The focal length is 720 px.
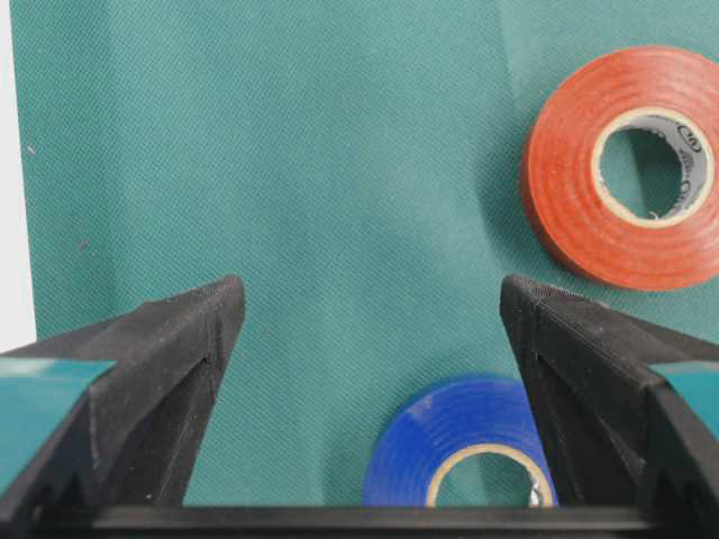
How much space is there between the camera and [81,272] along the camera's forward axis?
0.23 m

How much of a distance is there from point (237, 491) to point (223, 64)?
13.9 cm

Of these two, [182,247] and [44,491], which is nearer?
[44,491]

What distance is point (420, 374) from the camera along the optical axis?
22.9 centimetres

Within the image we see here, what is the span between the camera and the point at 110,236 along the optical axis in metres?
0.24

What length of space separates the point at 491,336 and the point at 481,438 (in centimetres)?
3.4

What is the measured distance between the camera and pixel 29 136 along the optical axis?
23.8 cm

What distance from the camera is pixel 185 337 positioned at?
0.13m

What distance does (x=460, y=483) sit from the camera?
22.4 centimetres

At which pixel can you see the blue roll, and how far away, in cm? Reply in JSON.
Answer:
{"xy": [461, 444], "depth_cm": 20.9}

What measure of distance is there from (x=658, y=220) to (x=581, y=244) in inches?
0.94

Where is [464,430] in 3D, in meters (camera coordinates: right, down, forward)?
(0.034, 0.049, 0.210)

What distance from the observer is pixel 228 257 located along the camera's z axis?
9.20 inches

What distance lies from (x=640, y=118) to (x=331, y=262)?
4.13 inches

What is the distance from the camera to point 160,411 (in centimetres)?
13.8

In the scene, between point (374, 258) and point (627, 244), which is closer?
point (627, 244)

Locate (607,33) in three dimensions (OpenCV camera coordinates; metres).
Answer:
(0.085, -0.075, 0.233)

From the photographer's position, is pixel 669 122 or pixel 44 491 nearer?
pixel 44 491
